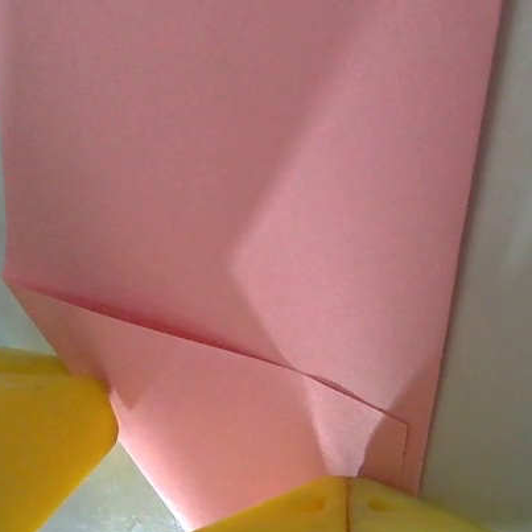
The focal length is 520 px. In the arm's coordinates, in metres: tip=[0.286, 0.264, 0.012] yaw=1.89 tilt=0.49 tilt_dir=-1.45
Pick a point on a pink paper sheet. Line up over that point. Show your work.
Pink paper sheet: pixel (239, 177)
Spot straight below the gripper: (348, 502)
Offset right in the picture ≈ -0.017 m
Offset up in the picture ≈ 0.056 m
Picture right, in the arm's axes = (cos(yaw), sin(yaw)) = (cos(1.89), sin(1.89)) = (-0.314, 0.949)
Picture up, in the arm's axes = (-sin(yaw), cos(yaw)) = (-0.949, -0.314)
Move = offset right · picture right + offset up · picture up = -0.017 · (-0.314, 0.949) + 0.056 · (-0.949, -0.314) = (-0.048, -0.034) m
Goal = tip + move = (0.286, 0.264) + (-0.048, -0.034) = (0.238, 0.230) m
Length of the move = √((-0.048)² + (-0.034)²) = 0.059 m
Lined up before moving (within 0.02 m)? 0.059 ≥ 0.02, so no
